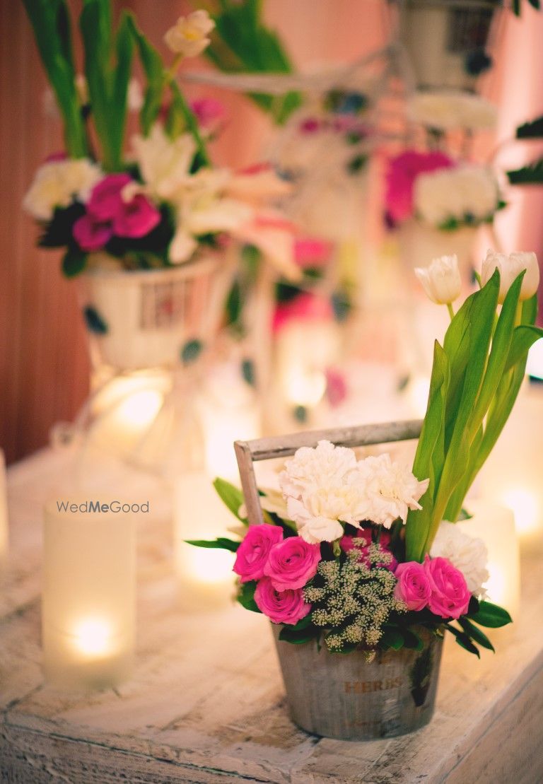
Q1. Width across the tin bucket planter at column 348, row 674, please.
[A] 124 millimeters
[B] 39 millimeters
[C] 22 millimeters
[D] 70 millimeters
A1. [A] 124 millimeters

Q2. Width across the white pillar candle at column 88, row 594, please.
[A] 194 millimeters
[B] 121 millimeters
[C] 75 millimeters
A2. [C] 75 millimeters

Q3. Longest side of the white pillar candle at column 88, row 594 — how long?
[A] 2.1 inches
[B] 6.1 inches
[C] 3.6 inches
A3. [B] 6.1 inches

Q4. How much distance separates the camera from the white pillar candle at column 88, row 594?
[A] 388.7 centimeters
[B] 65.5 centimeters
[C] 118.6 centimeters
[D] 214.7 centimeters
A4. [C] 118.6 centimeters

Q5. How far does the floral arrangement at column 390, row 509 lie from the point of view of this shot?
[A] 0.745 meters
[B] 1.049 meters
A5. [B] 1.049 meters

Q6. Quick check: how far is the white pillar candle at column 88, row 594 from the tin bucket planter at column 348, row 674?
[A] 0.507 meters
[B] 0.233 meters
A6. [B] 0.233 meters

